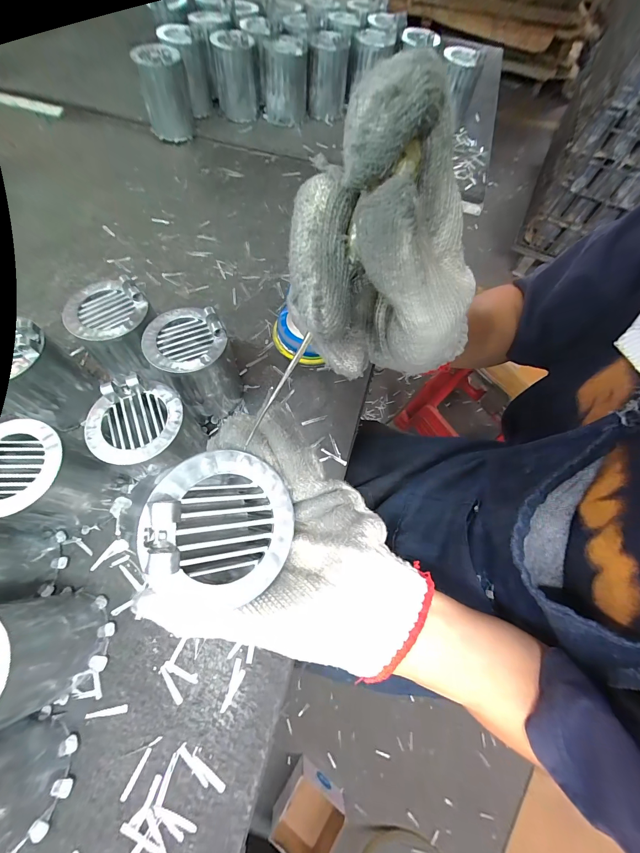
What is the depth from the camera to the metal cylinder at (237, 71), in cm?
70.4
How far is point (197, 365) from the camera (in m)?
0.34
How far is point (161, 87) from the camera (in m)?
0.60
